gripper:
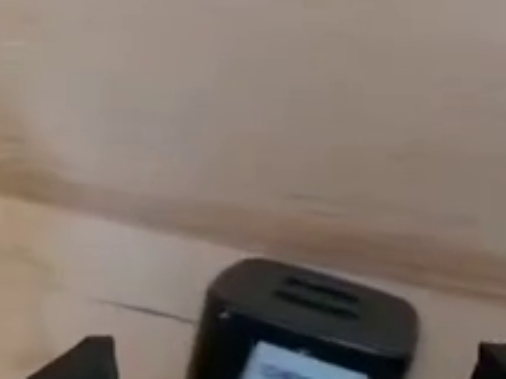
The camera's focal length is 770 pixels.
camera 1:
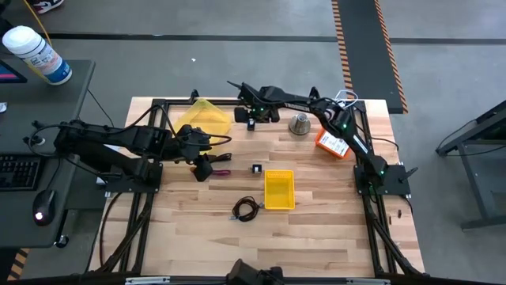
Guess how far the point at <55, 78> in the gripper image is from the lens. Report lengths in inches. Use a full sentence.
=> The distance between the lens and the point at <55, 78> in the gripper image is 6.0 inches.
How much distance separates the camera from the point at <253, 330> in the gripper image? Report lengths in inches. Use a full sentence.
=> The camera depth at the point at <253, 330> in the gripper image is 4.1 inches.
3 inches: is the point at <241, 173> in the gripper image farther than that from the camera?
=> yes
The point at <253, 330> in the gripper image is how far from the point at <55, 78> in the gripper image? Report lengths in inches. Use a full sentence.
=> From the point at <55, 78> in the gripper image to the point at <253, 330> in the gripper image it is 2.9 inches.
